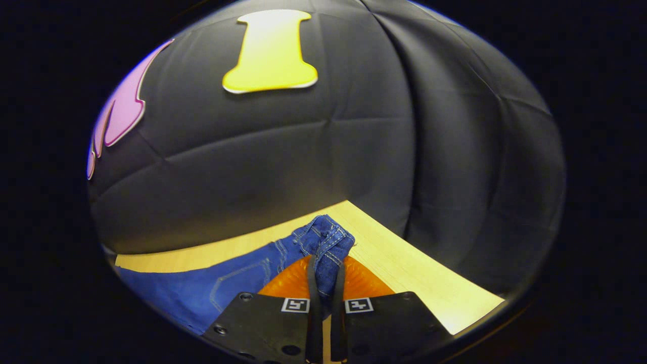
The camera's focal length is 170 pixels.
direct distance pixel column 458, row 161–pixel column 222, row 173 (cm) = 56.7
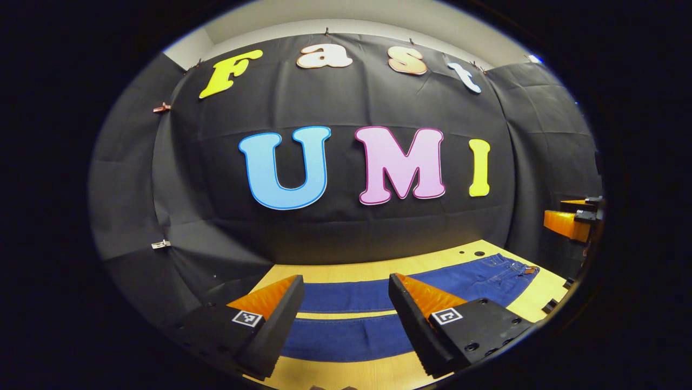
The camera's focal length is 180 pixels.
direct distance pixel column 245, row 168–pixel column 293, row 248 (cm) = 42.0
